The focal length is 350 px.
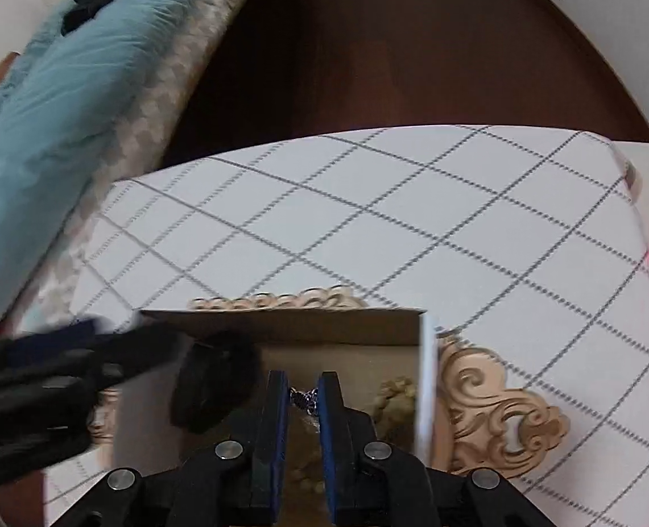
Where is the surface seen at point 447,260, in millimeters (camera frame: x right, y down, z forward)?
(85, -3, 233)

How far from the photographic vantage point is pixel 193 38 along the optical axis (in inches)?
22.60

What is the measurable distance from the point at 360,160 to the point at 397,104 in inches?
29.76

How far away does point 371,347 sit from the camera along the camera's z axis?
8.66 inches

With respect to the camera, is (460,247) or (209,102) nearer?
(460,247)

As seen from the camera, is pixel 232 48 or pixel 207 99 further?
pixel 232 48

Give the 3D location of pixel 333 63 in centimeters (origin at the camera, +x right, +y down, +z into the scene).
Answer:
(4.1, -69.2, 107.3)

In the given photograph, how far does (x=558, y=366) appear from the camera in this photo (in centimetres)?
18.2

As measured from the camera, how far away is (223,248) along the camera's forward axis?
0.953ft

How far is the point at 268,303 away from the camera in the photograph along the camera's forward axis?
0.842 ft

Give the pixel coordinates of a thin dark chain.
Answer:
(303, 399)

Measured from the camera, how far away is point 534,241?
0.220 meters

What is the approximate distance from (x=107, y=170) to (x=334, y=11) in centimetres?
134.8

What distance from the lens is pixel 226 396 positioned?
0.209 meters

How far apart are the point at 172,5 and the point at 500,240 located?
26.99 inches

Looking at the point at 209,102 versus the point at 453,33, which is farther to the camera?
the point at 209,102

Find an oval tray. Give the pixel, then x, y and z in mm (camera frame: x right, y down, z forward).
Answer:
(492,407), at (106, 86, 186)

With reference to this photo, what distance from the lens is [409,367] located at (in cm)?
20.8
